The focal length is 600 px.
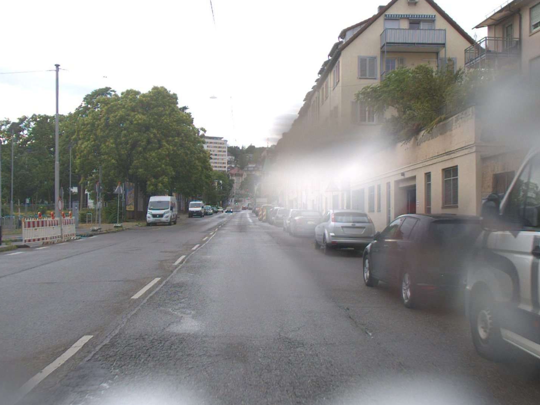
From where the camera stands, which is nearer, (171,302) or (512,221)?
(512,221)

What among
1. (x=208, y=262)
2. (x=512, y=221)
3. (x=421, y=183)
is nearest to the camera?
(x=512, y=221)

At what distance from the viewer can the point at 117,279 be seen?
500 inches

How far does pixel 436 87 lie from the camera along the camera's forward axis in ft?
75.5

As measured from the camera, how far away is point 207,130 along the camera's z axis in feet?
194

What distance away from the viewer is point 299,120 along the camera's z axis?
258 ft

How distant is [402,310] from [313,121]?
54353 millimetres

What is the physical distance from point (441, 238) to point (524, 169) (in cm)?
329

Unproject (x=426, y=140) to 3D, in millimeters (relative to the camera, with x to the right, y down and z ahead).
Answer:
(6391, -2399, 24791)

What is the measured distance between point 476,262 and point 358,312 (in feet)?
8.16

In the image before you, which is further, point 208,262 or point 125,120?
point 125,120

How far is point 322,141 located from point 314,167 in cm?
570

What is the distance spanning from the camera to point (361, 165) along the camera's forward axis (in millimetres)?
38178

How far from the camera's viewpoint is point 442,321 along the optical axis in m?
8.36

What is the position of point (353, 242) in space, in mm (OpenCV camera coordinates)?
(2790, 1270, 20166)

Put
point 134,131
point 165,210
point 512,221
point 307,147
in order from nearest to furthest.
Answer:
point 512,221 < point 165,210 < point 134,131 < point 307,147

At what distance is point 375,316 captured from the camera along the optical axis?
8675 mm

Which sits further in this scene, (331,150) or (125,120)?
(125,120)

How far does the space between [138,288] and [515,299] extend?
280 inches

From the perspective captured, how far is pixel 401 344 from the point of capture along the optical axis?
22.5ft

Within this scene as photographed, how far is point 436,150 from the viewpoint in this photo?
76.5 feet

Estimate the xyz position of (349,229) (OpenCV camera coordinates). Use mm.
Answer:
(2640, 860, 20091)

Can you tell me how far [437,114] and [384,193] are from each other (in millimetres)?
9032
